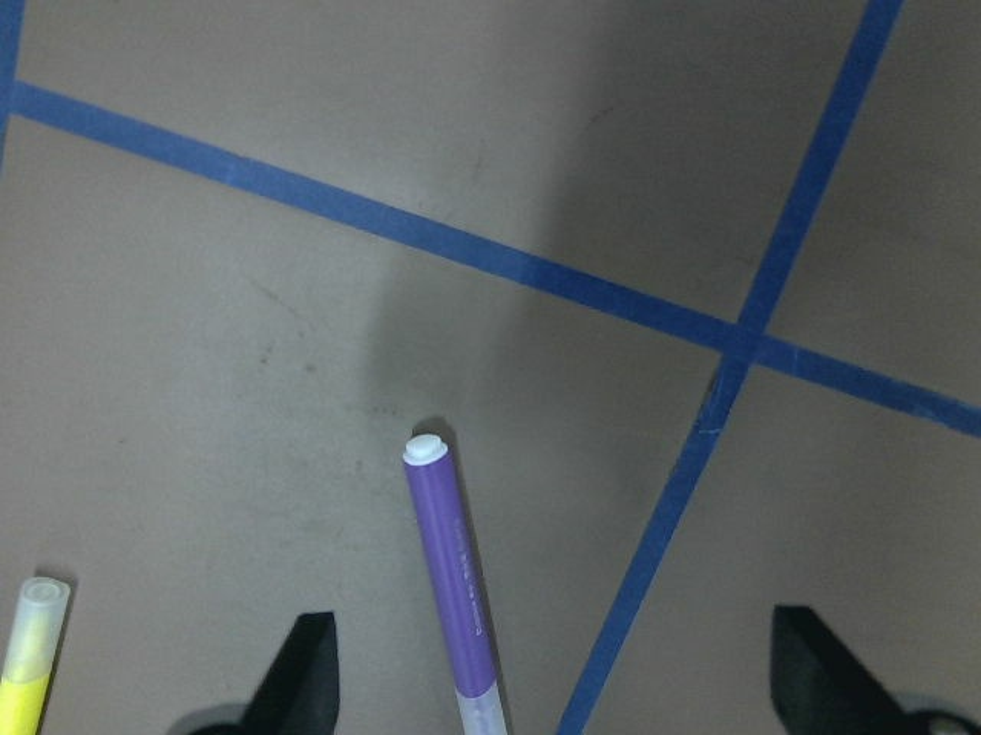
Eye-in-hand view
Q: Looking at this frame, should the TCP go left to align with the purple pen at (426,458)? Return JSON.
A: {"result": true}
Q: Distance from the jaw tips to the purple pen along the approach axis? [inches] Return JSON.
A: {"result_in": 2.9}
